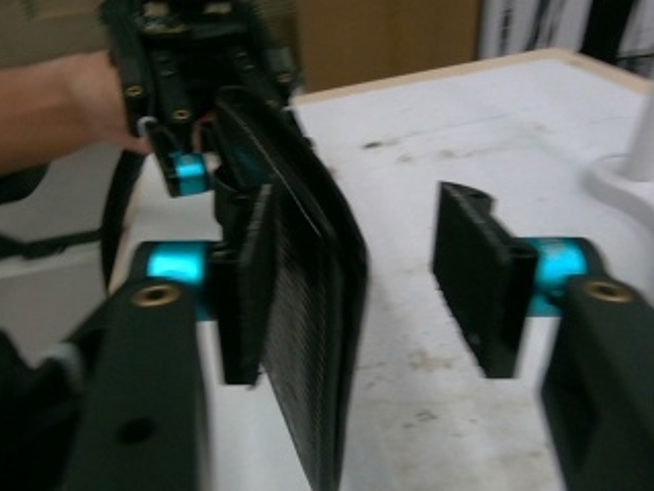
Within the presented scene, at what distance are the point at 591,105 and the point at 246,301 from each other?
1.576ft

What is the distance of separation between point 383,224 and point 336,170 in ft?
0.301

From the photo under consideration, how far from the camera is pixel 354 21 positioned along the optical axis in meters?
1.747

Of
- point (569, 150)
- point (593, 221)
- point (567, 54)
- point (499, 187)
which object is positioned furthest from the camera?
point (567, 54)

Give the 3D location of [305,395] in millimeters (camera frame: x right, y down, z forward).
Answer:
(-7, 46, 136)

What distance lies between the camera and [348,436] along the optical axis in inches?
8.00

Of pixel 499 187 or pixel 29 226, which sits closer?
pixel 499 187

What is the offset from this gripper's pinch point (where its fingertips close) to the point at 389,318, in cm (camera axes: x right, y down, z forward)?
(2.8, 3.5, 14.3)

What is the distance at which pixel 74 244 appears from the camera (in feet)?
5.008

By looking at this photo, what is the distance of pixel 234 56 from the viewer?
0.207 m

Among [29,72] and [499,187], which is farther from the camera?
[499,187]

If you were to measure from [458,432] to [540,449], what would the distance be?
33 millimetres

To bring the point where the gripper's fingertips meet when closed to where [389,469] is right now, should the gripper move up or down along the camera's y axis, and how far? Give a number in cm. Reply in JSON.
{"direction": "down", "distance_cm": 8.9}

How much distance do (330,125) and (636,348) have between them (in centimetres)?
43.9

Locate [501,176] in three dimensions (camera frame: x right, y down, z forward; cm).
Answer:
(14.0, -5.5, 35.9)

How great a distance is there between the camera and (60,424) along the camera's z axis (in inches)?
2.47

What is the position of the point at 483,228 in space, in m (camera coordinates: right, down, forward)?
(0.032, -0.004, 0.091)

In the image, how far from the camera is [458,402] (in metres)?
0.210

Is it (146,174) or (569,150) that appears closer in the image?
(569,150)

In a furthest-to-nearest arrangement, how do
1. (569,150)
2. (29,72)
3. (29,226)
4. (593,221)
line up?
1. (29,226)
2. (569,150)
3. (593,221)
4. (29,72)

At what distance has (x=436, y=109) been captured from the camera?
47.8 cm

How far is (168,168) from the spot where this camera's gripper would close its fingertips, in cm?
9.5

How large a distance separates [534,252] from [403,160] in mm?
328

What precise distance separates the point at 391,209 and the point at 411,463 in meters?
0.193

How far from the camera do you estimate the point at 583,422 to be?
7.1 centimetres

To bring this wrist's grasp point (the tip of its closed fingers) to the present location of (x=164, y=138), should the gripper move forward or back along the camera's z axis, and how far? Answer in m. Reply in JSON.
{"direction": "forward", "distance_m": 0.064}

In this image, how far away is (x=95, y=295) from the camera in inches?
51.54
